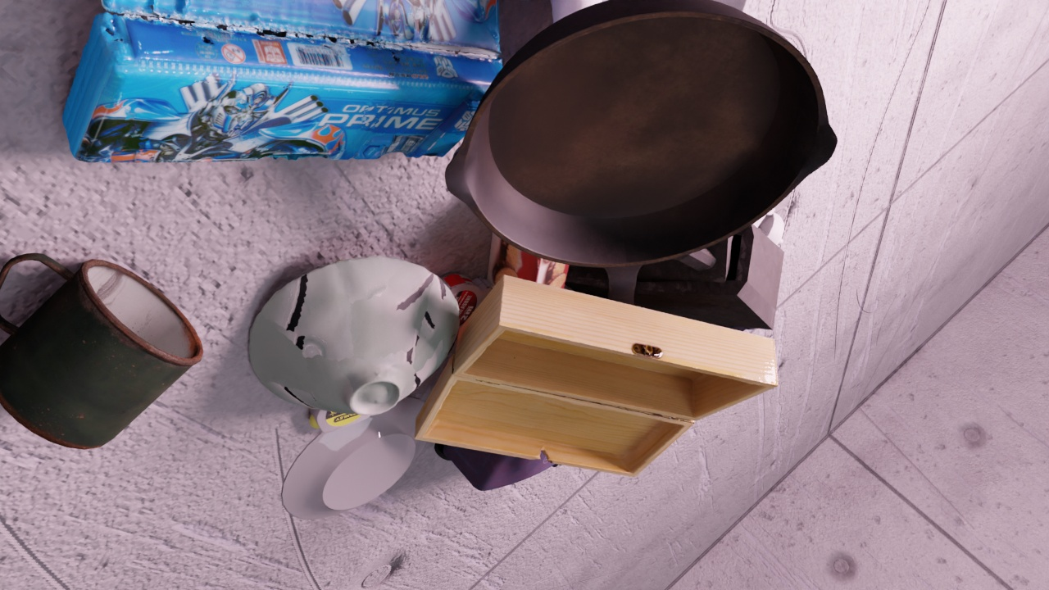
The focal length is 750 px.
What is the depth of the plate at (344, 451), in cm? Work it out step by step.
Endpoints: (281, 489), (416, 442)
Real size ≈ 14.8 cm
Size in the image = √((416 - 281)² + (489 - 442)²) = 143 px
Depth = focal length · real size / size in the image = 750 · 14.8 / 143 = 77.6 cm
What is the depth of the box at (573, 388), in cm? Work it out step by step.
Endpoints: (468, 320), (774, 386)
Real size ≈ 28.8 cm
Size in the image = √((774 - 468)² + (386 - 320)²) = 313 px
Depth = focal length · real size / size in the image = 750 · 28.8 / 313 = 69.0 cm
